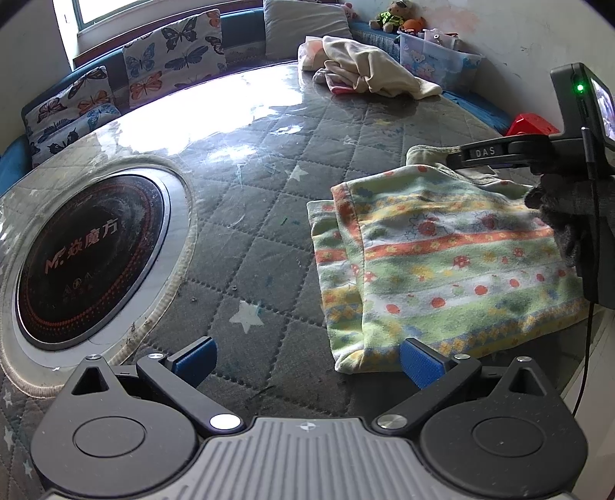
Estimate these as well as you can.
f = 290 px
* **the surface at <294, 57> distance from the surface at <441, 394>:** 189.9cm
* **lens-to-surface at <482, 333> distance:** 15.8cm
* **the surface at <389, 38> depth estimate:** 125.9cm
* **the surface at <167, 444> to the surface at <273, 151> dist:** 30.4cm
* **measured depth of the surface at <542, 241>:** 19.9cm
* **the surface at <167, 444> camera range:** 4.8cm
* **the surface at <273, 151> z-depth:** 30.0cm
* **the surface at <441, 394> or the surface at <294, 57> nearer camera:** The surface at <441, 394>
